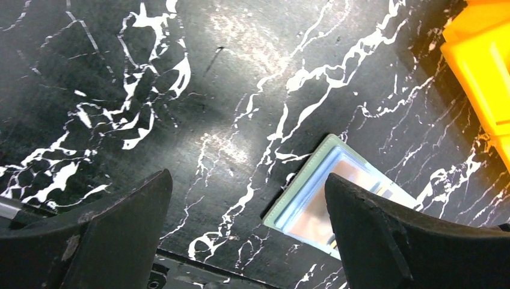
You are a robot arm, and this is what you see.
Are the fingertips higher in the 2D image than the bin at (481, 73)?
No

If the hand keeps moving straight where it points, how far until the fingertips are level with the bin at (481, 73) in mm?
93 millimeters

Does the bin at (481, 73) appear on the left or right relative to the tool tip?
Right

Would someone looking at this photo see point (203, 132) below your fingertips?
No

